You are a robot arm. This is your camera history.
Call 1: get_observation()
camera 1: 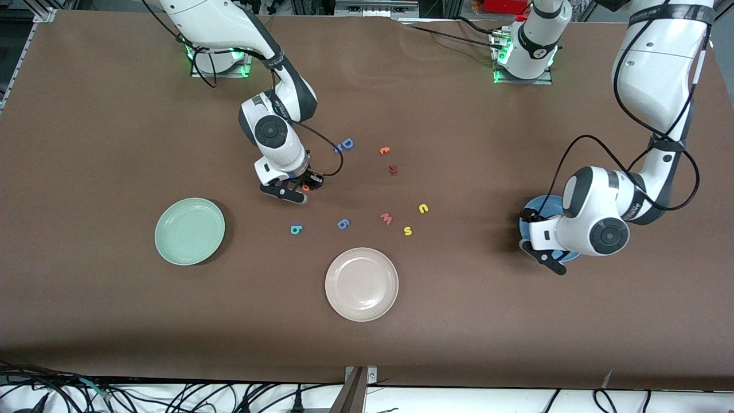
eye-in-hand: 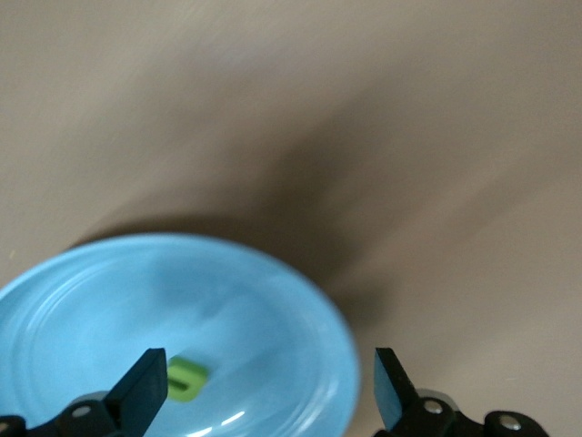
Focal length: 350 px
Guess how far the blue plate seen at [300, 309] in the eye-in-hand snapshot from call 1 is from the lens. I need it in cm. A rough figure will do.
18 cm
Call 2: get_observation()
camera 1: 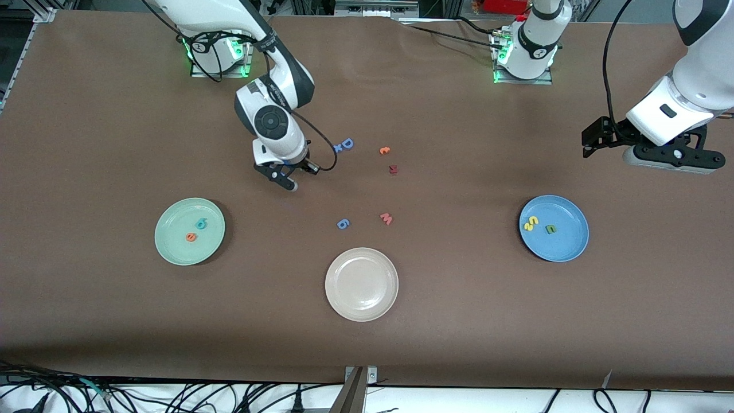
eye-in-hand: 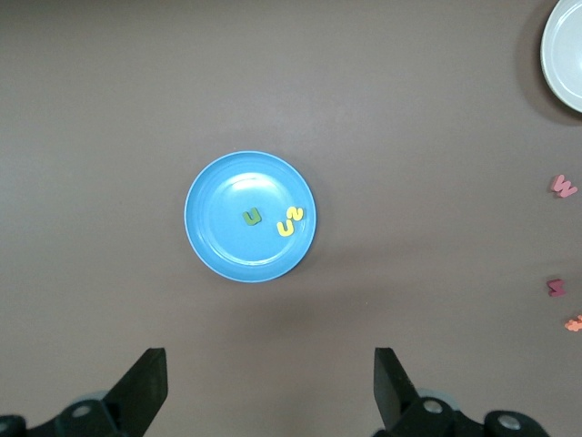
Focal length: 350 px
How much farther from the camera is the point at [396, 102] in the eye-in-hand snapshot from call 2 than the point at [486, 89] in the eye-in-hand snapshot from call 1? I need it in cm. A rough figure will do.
36 cm
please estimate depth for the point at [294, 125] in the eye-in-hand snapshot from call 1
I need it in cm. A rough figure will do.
16 cm
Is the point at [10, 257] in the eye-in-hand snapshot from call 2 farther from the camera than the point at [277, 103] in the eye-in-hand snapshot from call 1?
yes
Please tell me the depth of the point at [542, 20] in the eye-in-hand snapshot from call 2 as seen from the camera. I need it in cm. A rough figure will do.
51 cm
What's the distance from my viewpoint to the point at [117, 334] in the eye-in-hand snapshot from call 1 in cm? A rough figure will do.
18 cm
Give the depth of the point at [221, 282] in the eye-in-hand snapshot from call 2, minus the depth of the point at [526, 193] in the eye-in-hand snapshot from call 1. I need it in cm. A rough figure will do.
37 cm
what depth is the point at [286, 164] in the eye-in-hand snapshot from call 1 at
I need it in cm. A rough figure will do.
17 cm
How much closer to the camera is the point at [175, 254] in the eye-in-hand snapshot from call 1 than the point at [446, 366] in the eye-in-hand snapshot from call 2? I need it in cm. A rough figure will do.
41 cm
